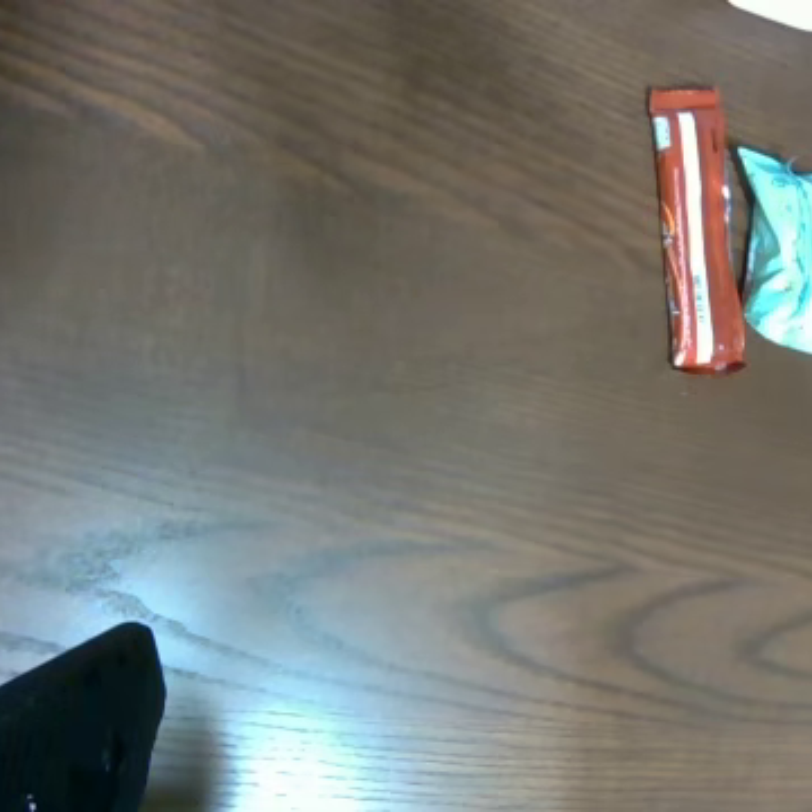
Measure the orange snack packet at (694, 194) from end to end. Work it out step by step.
Actual size: about 17.7 cm
Edges: (685, 88), (711, 373)
Size in pixels = sqrt((711 - 685)^2 + (373 - 88)^2) = 286 px
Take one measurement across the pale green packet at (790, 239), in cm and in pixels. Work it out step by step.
Actual size: about 11.5 cm
Edges: (787, 166), (795, 348)
Size in pixels = sqrt((795 - 787)^2 + (348 - 166)^2) = 182 px
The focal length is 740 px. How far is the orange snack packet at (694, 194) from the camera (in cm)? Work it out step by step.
Depth = focal length * actual size / size in pixels = 740 * 17.7 / 286 = 45.8 cm
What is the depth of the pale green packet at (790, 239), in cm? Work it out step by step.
Depth = focal length * actual size / size in pixels = 740 * 11.5 / 182 = 46.8 cm
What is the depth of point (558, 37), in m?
0.432
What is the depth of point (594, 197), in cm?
44.1
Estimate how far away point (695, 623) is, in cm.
46.7
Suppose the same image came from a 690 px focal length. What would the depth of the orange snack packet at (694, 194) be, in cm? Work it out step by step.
Depth = focal length * actual size / size in pixels = 690 * 17.7 / 286 = 42.7 cm
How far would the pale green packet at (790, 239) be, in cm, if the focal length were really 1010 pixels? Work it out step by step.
Depth = focal length * actual size / size in pixels = 1010 * 11.5 / 182 = 63.8 cm
